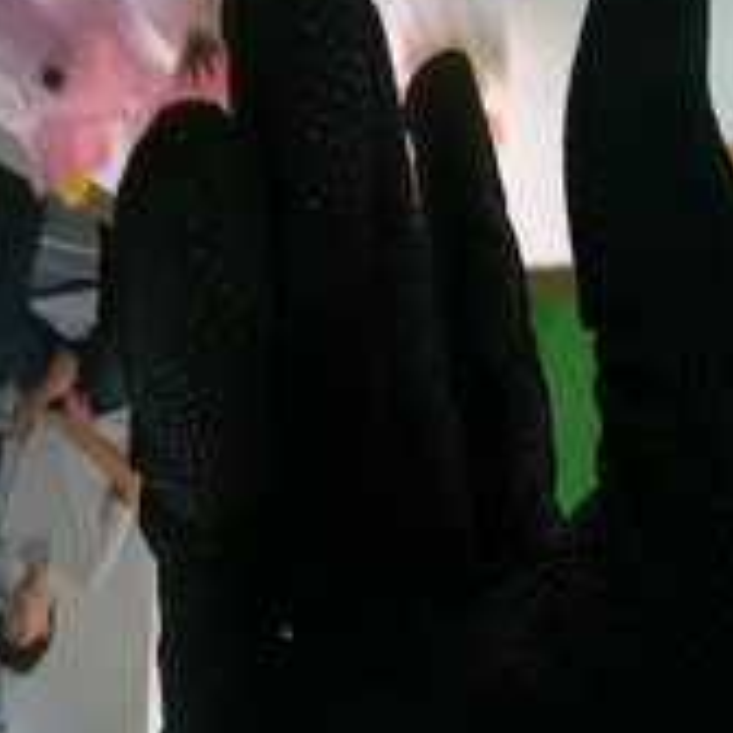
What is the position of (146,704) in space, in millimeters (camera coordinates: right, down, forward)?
(-1242, 1077, 2894)

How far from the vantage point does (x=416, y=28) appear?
166 mm

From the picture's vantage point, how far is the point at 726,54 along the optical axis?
0.17 metres

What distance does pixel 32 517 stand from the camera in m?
2.35

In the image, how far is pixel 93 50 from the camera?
0.16 m

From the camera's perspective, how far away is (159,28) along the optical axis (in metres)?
0.17

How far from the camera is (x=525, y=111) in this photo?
0.657ft

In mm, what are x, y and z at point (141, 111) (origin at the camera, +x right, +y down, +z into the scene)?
(-78, -50, 177)

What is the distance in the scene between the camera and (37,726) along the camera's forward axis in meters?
3.12

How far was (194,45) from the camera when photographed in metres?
0.16

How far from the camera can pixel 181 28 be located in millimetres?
172

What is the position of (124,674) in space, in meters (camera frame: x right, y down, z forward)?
(-1.391, 0.997, 2.953)
